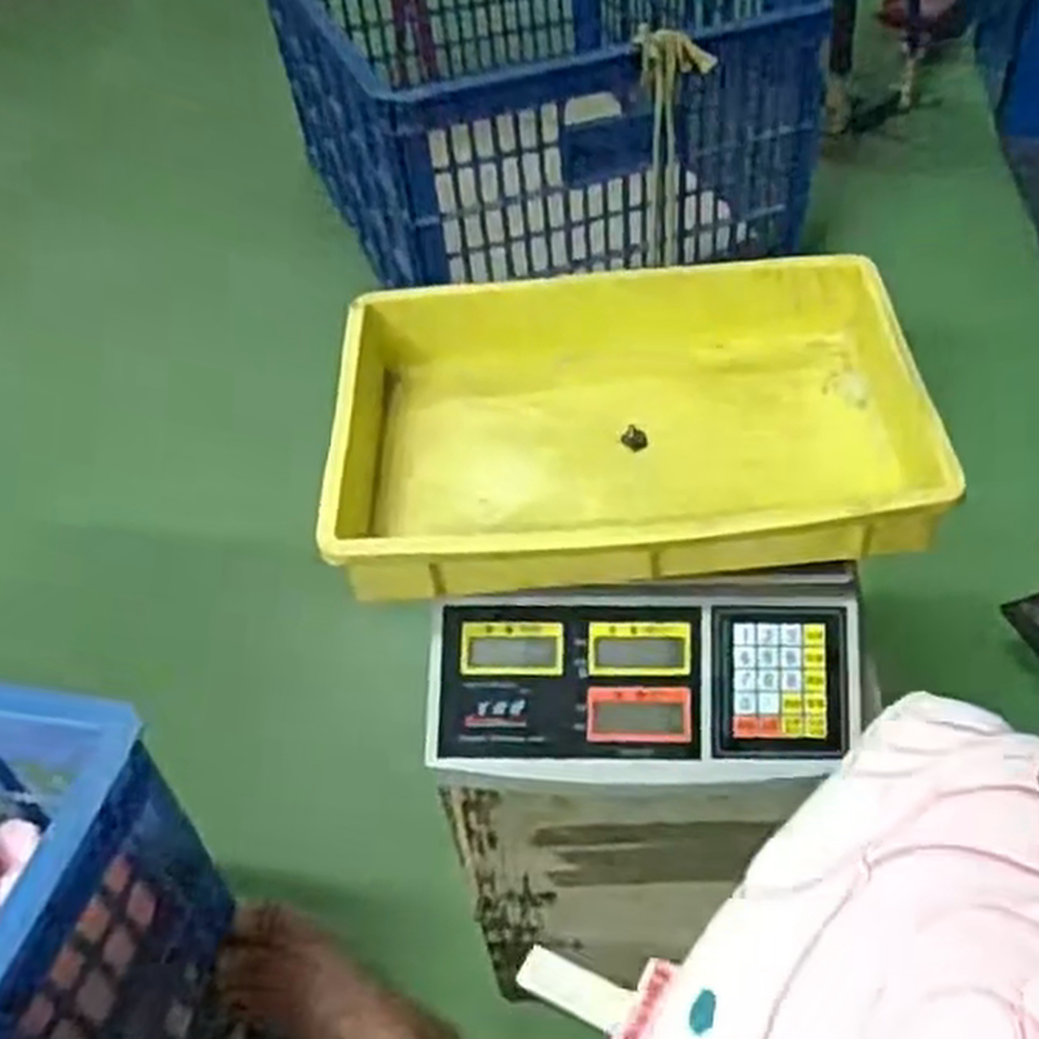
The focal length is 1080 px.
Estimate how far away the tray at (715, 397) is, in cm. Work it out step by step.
Opposite edges: (316, 519), (960, 462)
Physical span ≈ 41.6 cm
Span in the image = √((960 − 316)² + (519 − 462)²) = 647 px
Distance = focal length × physical span / span in the image = 1080 × 41.6 / 647 = 69.4 cm
